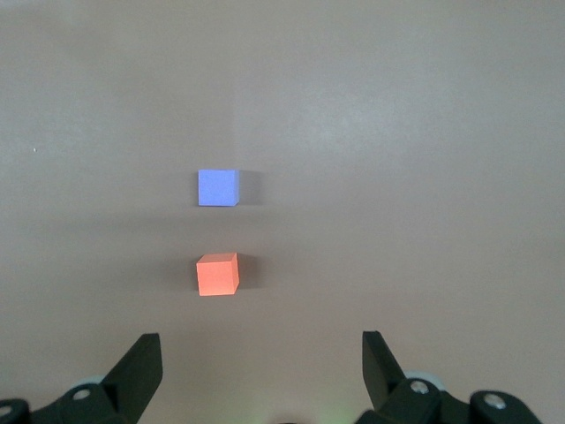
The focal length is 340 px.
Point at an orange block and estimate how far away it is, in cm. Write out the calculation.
Position in the image: (216, 269)
Endpoints: (216, 253), (219, 294)
Apparent size = sqrt((219 - 216)^2 + (294 - 253)^2) = 41 px
Real size: about 7.4 cm
Depth = focal length * real size / apparent size = 340 * 7.4 / 41 = 61.4 cm
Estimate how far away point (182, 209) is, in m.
0.64
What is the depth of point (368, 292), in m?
0.66
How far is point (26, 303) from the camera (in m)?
0.68
